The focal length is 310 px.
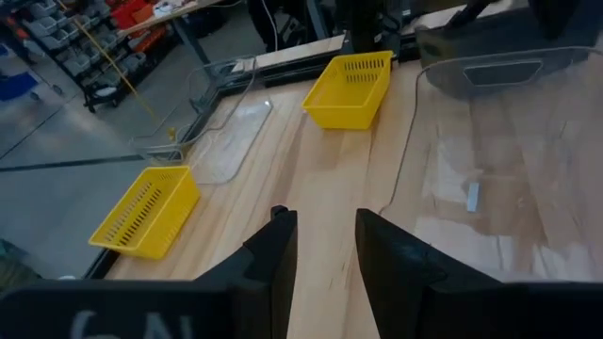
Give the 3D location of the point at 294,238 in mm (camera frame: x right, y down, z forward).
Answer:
(-3, 20, 90)

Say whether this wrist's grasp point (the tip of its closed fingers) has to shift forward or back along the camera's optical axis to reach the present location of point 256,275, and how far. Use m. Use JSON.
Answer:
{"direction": "back", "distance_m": 0.049}

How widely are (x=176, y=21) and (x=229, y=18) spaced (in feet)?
4.015

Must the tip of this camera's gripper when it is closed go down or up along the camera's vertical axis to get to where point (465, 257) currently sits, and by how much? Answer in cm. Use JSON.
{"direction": "down", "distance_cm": 6.8}

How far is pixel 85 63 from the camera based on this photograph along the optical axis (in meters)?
3.355

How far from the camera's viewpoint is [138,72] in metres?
3.693

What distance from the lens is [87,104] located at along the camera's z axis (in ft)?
11.583

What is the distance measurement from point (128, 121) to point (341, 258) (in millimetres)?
3355

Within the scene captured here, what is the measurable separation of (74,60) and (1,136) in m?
1.608

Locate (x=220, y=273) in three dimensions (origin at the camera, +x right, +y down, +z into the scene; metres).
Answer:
(-0.017, 0.021, 0.062)

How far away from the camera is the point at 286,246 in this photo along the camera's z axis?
0.077 m

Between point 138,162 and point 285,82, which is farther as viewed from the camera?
point 138,162

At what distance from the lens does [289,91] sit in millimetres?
666

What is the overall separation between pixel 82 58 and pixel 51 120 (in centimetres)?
121.6

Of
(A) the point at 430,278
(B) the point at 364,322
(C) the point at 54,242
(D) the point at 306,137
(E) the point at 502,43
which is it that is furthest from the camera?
(C) the point at 54,242

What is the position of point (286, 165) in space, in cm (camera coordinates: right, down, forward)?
(-2.8, -1.2, 50.5)

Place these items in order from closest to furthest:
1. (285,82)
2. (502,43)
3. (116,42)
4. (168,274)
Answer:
1. (502,43)
2. (168,274)
3. (285,82)
4. (116,42)

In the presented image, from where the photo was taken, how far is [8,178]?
317.8 centimetres

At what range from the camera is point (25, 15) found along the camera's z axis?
2.908 metres

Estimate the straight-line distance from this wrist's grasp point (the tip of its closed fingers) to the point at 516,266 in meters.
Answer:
0.271

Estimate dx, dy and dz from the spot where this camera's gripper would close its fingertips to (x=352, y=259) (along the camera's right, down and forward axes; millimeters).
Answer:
(46, 81, 241)

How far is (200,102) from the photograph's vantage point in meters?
0.740

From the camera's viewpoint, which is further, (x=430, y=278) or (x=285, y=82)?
(x=285, y=82)

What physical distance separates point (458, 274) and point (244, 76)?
0.759 meters

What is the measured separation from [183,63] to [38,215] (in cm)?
223.0

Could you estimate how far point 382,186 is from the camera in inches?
15.98
